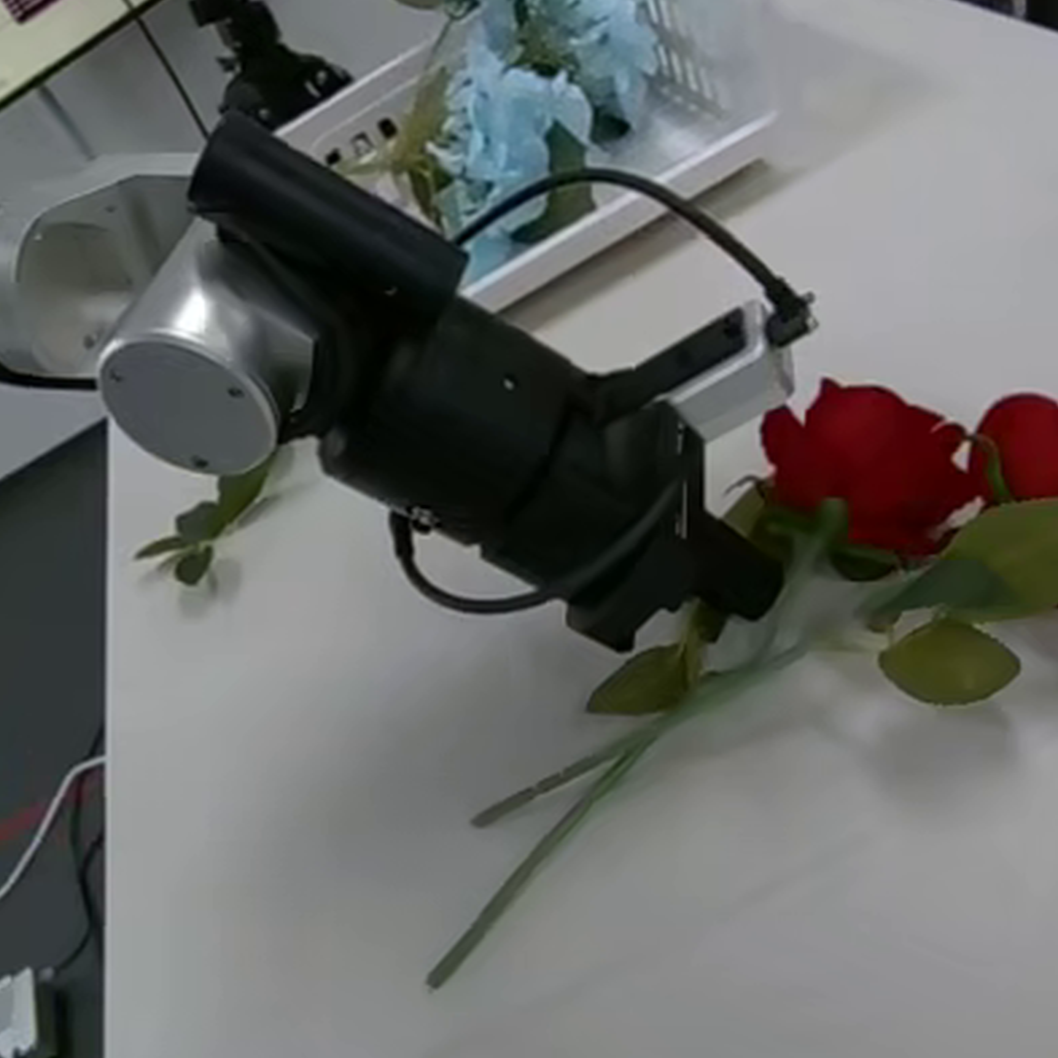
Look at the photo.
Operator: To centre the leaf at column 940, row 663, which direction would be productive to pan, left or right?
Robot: right
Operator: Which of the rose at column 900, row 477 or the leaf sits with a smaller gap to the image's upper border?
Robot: the rose
